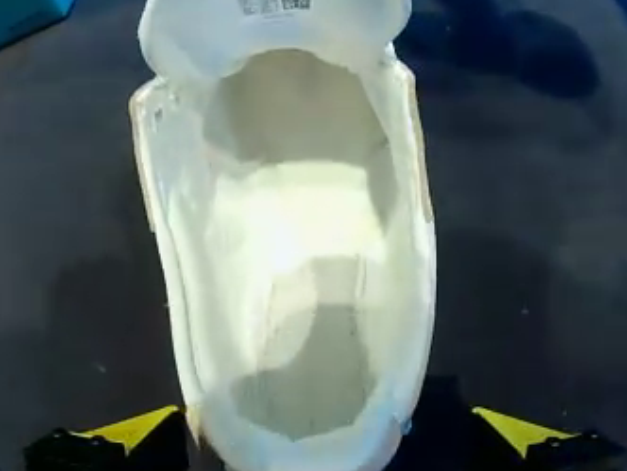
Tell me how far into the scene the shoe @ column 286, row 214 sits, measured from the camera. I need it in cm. 20.4 centimeters from the camera.
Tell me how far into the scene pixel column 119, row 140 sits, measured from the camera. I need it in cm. 24.2 centimeters from the camera.
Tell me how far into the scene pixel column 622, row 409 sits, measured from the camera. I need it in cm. 17.1 centimeters from the camera.
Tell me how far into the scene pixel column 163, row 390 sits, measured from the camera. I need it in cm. 19.1 centimeters from the camera.
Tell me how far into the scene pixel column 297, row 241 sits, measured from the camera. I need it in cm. 20.3 centimeters from the camera.
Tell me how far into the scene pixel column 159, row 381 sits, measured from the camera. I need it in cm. 19.3 centimeters from the camera.
